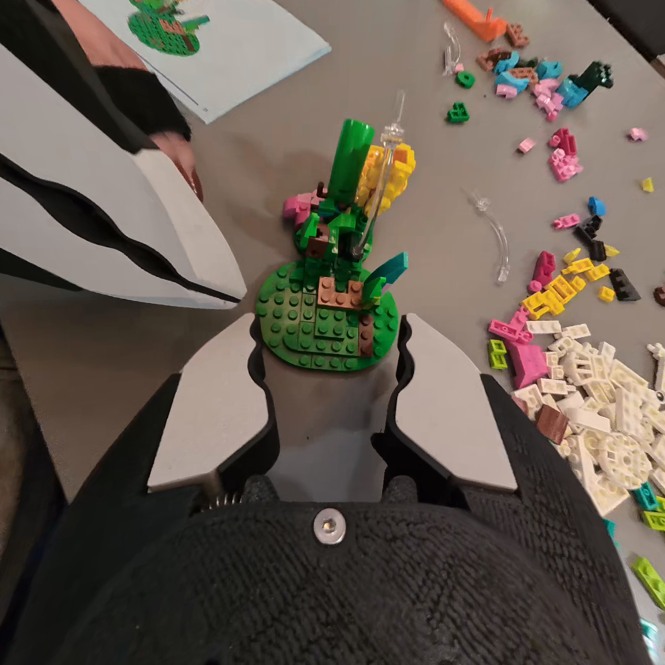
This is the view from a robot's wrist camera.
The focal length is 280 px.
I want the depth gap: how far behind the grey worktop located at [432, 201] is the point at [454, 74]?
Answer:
Around 0.042 metres deeper.
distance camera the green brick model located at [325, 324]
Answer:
Roughly 0.145 metres.
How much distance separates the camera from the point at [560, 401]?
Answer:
Estimated at 0.161 metres.
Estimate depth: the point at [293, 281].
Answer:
It's 0.155 metres away.
